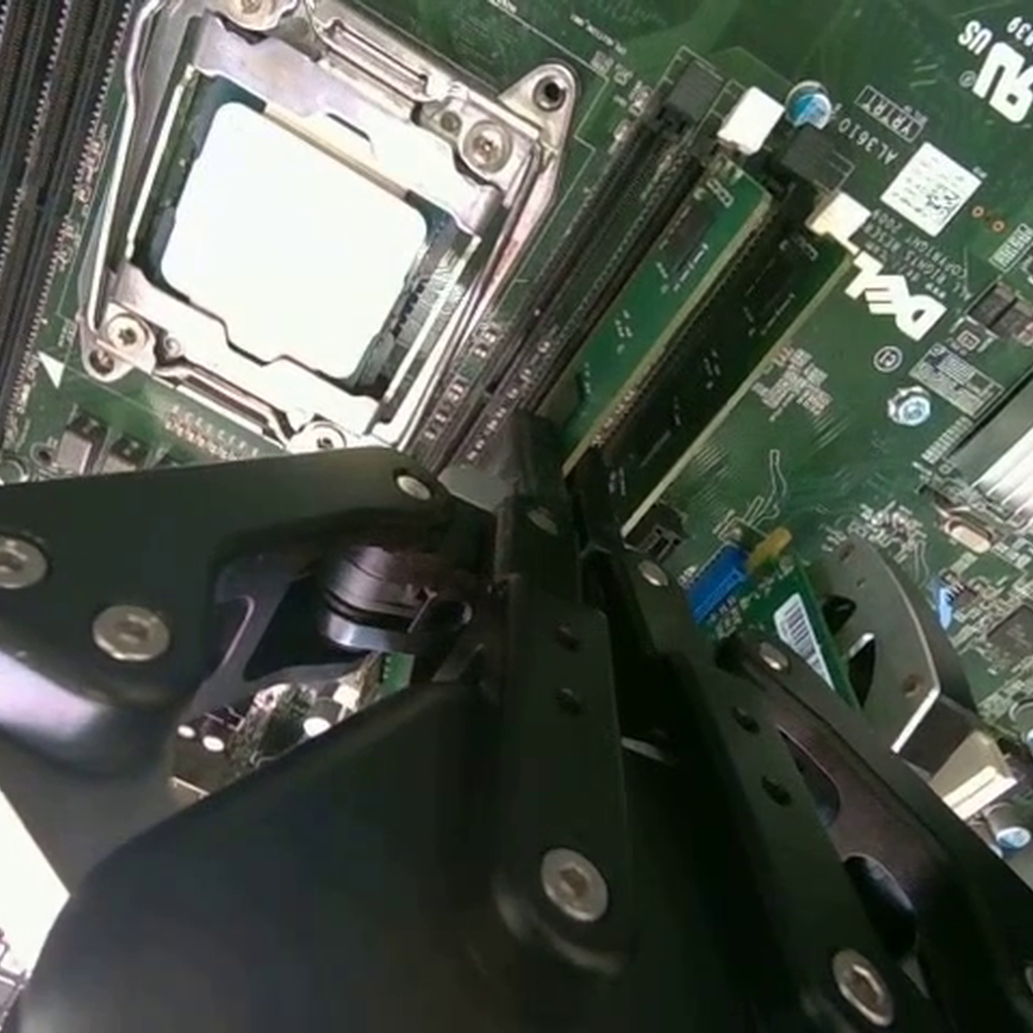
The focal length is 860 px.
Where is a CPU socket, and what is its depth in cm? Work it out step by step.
Location: (315, 239)
Endpoints: (110, 167), (507, 279)
Size in the image = sqrt((507 - 110)^2 + (279 - 167)^2) = 412 px
Physical size ≈ 7.9 cm
Depth = focal length * physical size / size in the image = 860 * 7.9 / 412 = 16.5 cm
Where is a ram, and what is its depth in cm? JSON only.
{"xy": [670, 323], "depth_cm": 14.4}
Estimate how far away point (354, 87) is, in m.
0.15
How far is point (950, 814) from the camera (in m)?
0.10
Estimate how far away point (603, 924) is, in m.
0.06
